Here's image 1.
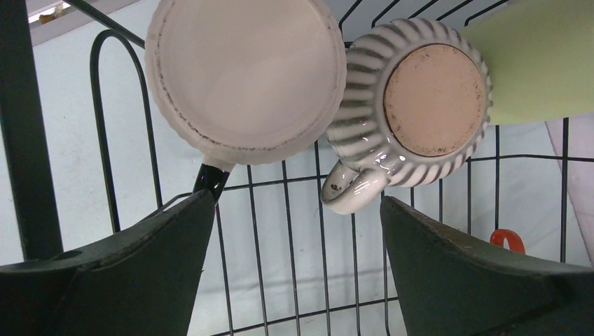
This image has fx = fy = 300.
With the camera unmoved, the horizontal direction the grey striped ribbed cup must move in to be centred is left.
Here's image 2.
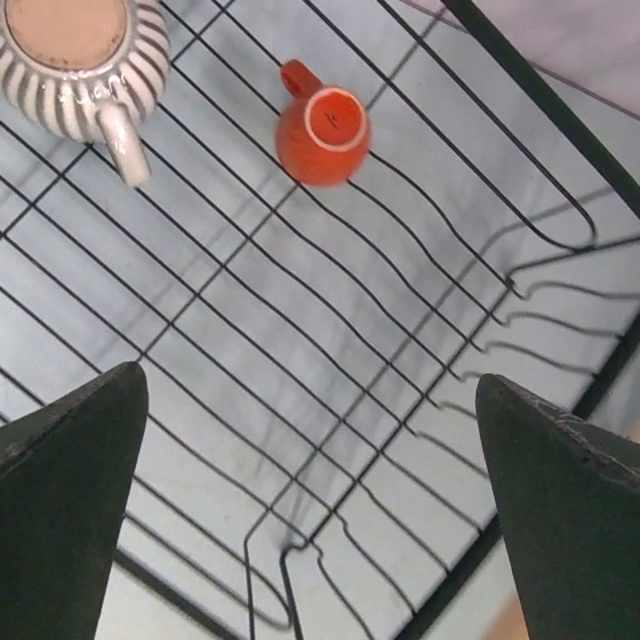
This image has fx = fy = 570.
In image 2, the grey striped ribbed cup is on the left.
